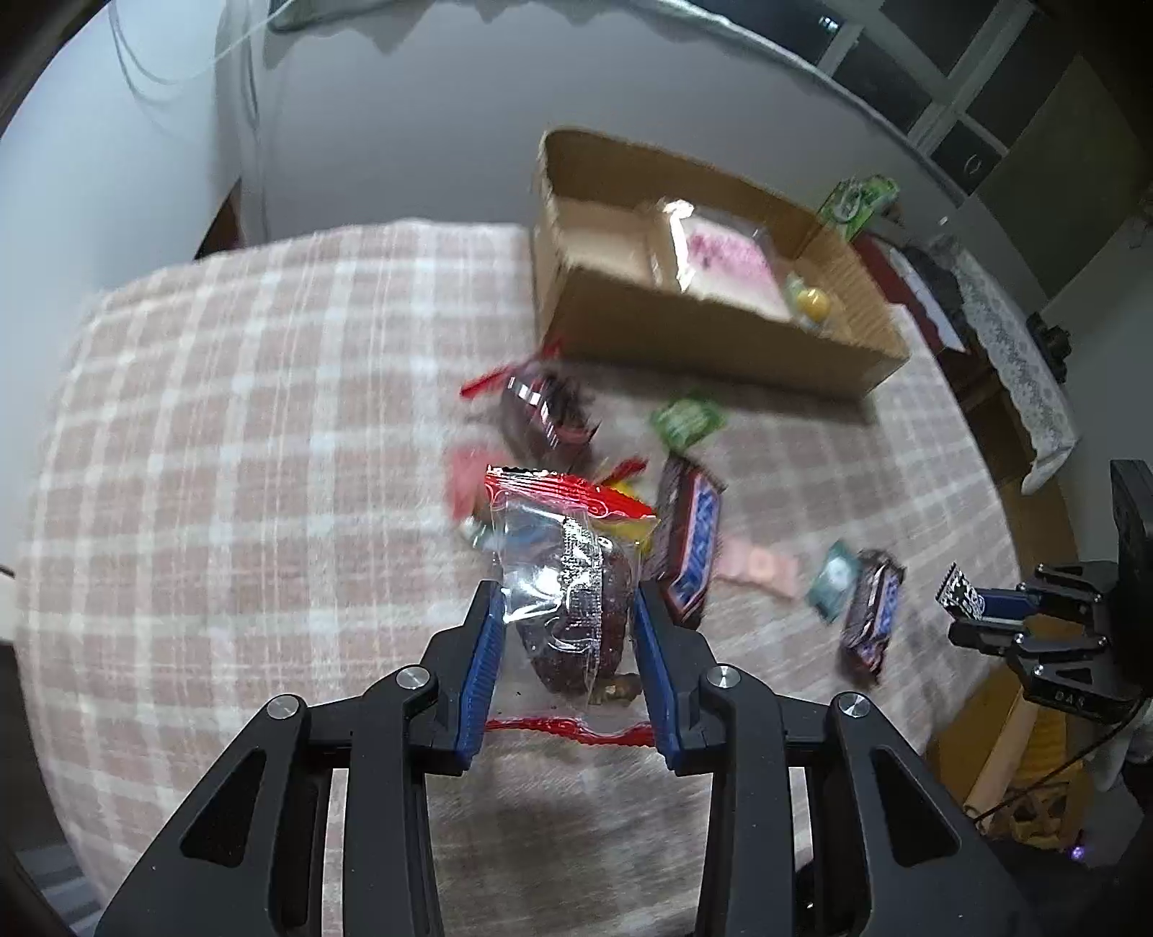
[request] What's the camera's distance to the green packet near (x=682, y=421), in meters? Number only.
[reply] 0.228
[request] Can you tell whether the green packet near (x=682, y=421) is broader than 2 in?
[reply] nope
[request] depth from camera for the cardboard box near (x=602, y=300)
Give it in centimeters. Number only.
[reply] 18.5
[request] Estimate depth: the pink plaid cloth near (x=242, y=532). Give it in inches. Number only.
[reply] 5.9
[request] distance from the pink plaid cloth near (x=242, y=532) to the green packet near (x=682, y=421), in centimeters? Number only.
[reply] 22.0
